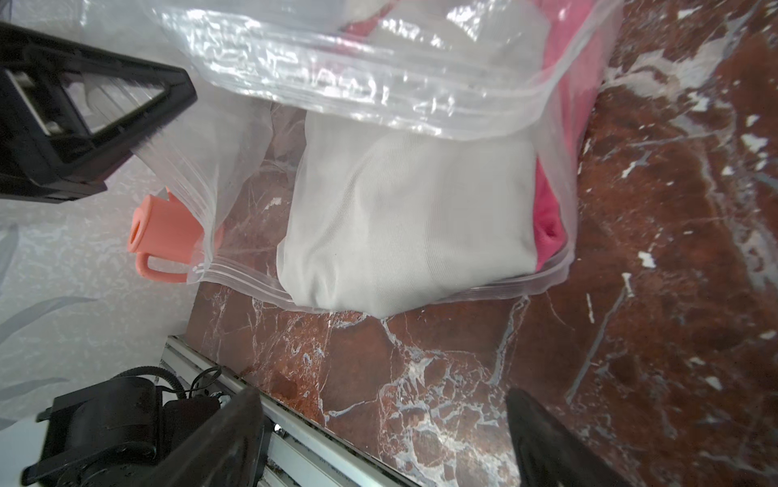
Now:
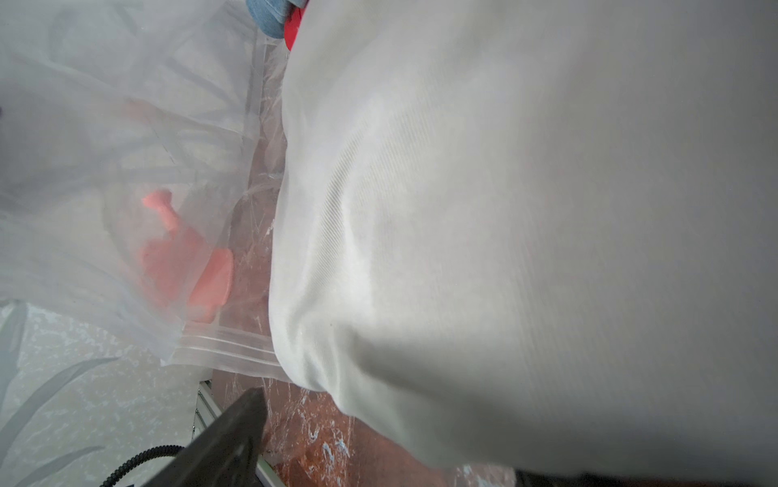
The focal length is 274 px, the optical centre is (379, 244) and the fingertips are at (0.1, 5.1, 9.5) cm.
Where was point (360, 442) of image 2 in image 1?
[334, 345]
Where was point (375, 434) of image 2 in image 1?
[345, 337]
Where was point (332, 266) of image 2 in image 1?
[343, 220]
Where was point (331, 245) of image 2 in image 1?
[345, 208]
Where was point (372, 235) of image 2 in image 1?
[372, 203]
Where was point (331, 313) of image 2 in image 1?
[337, 248]
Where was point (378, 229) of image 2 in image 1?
[374, 200]
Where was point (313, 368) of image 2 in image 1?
[317, 282]
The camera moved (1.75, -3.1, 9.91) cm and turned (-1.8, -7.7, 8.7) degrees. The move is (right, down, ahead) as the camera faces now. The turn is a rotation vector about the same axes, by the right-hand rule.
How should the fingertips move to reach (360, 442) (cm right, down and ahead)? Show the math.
Match in image 1: (334, 345)
Lens distortion: small
Corrected for the turn = (334, 345) rotated by (1.8, 7.7, -8.7) degrees = (386, 337)
Parallax in y = 337 - 442 = -105 px
Pixels from centre = 337 - 244 = 93 px
Depth = (focal length · move down - pixels from centre · move ahead) / parallax = (274 · (-3.1) - 93 · 9.91) / (-105) = (-849.4 - 921.63) / (-105) = -1771.03 / (-105) = 16.9 cm
Right of the camera ≈ -1.2 cm
Down from the camera ≈ 11.4 cm
Offset = (right, down, depth) - fingertips = (-1.2, 11.4, 16.9) - (0.1, 5.1, 9.5) = (-1.3, 6.3, 7.4) cm
Would the fingertips close on that exact spot? no
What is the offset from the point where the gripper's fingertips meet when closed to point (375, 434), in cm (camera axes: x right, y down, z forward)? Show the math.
Match in image 1: (345, 337)
Lens distortion: small
Corrected for the turn = (345, 337) rotated by (1.8, 7.7, -8.7) degrees = (396, 328)
Parallax in y = 328 - 434 = -106 px
Pixels from centre = 328 - 244 = 84 px
Depth = (focal length · move down - pixels from centre · move ahead) / parallax = (274 · (-3.1) - 84 · 9.91) / (-106) = (-849.4 - 832.44) / (-106) = -1681.84 / (-106) = 15.9 cm
Right of the camera ≈ -0.3 cm
Down from the camera ≈ 10.3 cm
Offset = (right, down, depth) - fingertips = (-0.3, 10.3, 15.9) - (0.1, 5.1, 9.5) = (-0.4, 5.2, 6.4) cm
Would the fingertips close on that exact spot? no
